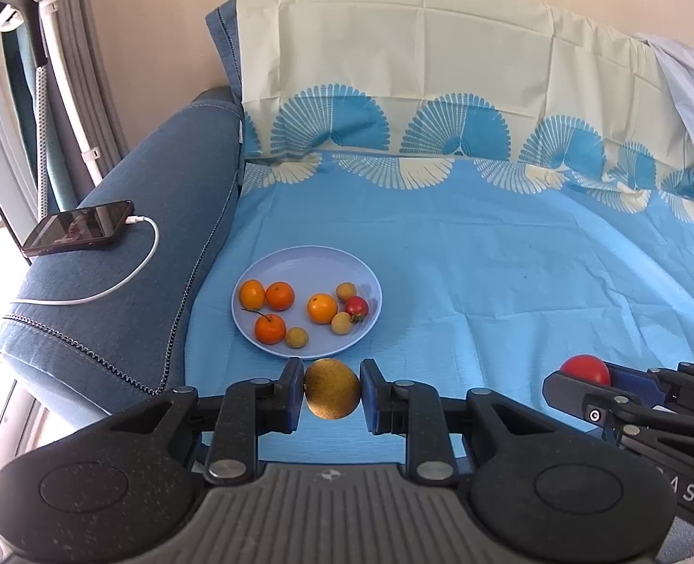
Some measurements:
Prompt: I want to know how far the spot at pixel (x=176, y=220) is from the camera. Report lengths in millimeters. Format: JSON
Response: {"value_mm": 439}

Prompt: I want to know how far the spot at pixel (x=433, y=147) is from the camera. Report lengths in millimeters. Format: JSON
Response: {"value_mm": 750}

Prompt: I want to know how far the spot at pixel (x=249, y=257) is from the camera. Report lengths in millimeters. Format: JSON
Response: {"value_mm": 532}

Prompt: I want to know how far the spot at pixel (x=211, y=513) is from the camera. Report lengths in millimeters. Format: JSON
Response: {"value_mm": 47}

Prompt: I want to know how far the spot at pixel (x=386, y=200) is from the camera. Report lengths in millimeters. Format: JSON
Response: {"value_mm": 662}

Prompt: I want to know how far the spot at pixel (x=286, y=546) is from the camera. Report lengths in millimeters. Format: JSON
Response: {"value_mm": 42}

